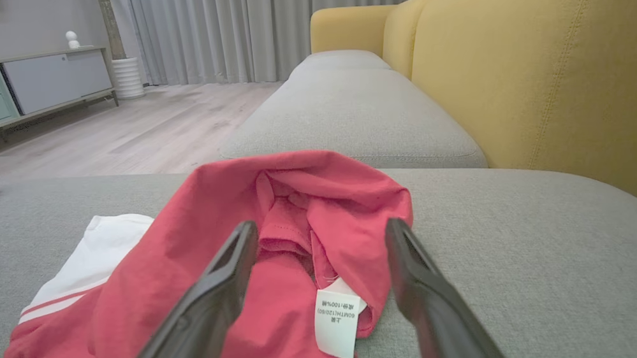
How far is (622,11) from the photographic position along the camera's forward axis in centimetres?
43.6

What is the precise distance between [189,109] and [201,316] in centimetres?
277.3

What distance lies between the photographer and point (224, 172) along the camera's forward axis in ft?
0.74

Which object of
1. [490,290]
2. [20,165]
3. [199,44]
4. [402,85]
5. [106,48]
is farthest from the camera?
[199,44]

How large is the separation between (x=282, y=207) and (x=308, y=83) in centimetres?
101.3

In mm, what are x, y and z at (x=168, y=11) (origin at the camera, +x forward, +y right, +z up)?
(3561, -1655, 1845)

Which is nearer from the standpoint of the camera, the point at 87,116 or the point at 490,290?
the point at 490,290

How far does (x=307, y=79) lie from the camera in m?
1.30

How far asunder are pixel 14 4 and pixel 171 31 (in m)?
1.53

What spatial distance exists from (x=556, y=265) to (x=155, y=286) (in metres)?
0.29

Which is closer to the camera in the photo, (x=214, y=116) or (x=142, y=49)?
(x=214, y=116)

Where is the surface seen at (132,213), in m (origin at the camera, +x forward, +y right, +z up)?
(0.335, -0.201, -0.037)

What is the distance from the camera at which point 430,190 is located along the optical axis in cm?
36.4

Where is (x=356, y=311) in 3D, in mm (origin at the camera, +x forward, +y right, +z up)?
(169, 21, -73)

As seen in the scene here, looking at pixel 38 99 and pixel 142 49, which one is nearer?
pixel 38 99

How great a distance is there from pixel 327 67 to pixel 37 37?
2480 millimetres

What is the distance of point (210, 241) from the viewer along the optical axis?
0.683 ft

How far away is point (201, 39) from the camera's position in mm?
3649

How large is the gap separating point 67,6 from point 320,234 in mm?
3680

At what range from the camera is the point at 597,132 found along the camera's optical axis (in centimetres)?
49.8

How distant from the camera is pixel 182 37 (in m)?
3.66

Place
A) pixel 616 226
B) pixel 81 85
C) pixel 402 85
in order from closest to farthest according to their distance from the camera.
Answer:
pixel 616 226 < pixel 402 85 < pixel 81 85

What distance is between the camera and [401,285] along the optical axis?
0.276 ft
